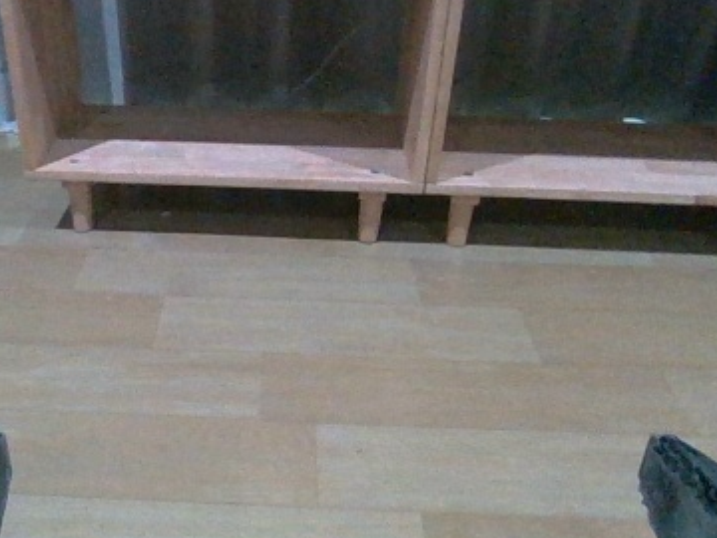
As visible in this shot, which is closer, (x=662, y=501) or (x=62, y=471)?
(x=662, y=501)

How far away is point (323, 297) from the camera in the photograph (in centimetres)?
108.2

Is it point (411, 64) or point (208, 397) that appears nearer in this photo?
point (208, 397)

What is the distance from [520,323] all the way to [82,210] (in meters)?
0.665

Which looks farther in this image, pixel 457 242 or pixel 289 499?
pixel 457 242

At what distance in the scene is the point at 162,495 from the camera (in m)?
0.757

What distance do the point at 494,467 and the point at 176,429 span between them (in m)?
0.338

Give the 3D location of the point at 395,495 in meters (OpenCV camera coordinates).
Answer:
(0.035, 0.225, 0.794)

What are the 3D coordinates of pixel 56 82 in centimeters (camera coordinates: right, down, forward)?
(-48.0, -29.8, 122.3)

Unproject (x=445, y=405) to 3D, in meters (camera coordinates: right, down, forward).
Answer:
(0.096, 0.155, 0.919)

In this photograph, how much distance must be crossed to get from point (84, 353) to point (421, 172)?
0.569m

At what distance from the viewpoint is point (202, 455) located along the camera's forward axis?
31.83 inches

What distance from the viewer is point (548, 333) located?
3.470 feet

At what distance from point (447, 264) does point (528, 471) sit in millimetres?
410

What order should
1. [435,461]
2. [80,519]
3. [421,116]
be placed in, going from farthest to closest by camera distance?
[421,116], [435,461], [80,519]

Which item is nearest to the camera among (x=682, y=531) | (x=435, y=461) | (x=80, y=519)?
(x=682, y=531)

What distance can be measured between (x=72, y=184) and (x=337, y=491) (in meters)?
0.665

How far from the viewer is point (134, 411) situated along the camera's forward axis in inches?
33.54

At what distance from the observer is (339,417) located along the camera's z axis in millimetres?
883

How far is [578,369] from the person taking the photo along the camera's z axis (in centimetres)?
99.7

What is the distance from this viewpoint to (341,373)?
94.7cm

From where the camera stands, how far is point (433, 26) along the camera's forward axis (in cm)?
110.4

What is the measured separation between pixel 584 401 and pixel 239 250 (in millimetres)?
519
